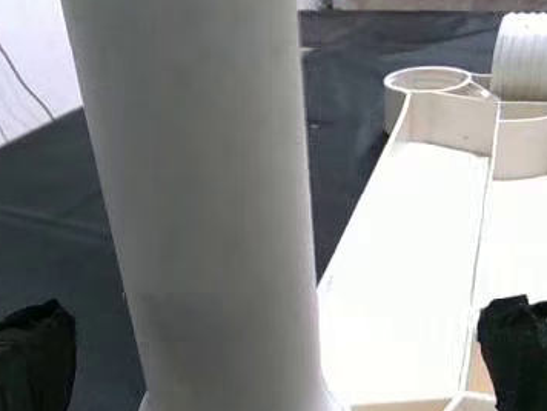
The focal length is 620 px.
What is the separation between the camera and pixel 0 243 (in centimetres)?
35.9

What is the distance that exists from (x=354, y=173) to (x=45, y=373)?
338 mm

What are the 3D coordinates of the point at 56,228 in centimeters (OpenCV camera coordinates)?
(-13.3, 1.4, 37.0)

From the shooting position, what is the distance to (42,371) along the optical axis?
0.085 m

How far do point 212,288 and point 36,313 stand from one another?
0.030 meters

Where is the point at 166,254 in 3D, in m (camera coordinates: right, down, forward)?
(-0.019, 0.008, 0.106)

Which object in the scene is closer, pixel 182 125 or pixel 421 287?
pixel 182 125

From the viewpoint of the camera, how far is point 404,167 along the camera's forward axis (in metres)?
0.370

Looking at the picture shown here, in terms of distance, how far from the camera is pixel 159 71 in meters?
0.093

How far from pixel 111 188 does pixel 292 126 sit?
0.033 meters

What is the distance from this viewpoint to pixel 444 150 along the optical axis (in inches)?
15.23

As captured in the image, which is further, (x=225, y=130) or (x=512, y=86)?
(x=512, y=86)

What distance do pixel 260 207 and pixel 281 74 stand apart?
0.022m

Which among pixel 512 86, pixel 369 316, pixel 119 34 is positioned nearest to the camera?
pixel 119 34

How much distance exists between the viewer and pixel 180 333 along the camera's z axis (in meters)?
0.111

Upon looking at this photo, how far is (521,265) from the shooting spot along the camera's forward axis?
0.272m

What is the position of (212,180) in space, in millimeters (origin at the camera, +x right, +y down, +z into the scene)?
(-10, -4, 100)

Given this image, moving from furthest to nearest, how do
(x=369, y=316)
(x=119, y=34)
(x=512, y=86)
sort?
(x=512, y=86), (x=369, y=316), (x=119, y=34)

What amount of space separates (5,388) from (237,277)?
4.4 centimetres

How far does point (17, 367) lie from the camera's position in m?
0.078

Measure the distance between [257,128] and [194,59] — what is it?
1.5cm

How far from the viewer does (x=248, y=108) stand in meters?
0.099
